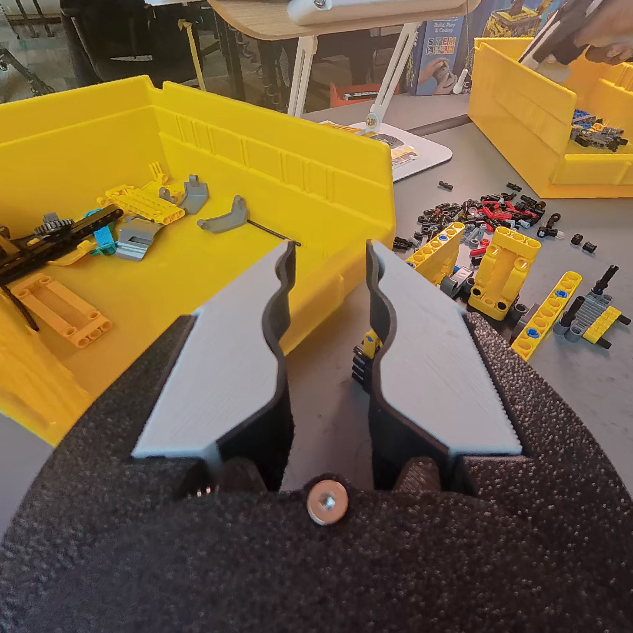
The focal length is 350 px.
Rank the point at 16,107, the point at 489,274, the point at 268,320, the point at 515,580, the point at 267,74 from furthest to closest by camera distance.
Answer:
the point at 267,74
the point at 16,107
the point at 489,274
the point at 268,320
the point at 515,580

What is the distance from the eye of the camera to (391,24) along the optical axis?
0.298m

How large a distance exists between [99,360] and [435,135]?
478mm

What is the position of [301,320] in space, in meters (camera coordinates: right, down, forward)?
(-0.008, 0.001, 0.196)

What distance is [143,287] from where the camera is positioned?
0.274m

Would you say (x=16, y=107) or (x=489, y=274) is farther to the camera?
(x=16, y=107)

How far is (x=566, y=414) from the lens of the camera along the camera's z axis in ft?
0.226

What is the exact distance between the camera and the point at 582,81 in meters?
0.470

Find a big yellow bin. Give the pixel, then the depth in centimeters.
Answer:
[281,151], 26.1 centimeters

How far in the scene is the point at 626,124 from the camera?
0.427 metres

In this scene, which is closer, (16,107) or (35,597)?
(35,597)

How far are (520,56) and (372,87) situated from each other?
1726mm

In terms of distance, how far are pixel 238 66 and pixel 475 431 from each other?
214.2 cm

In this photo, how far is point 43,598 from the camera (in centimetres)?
5.2

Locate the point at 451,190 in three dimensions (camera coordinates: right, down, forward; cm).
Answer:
(14.9, -13.9, 36.2)

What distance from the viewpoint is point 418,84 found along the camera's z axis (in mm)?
577

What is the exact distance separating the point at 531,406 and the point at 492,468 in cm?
1.8

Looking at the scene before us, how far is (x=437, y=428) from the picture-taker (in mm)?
68

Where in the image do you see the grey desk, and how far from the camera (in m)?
(624, 373), 0.209 m
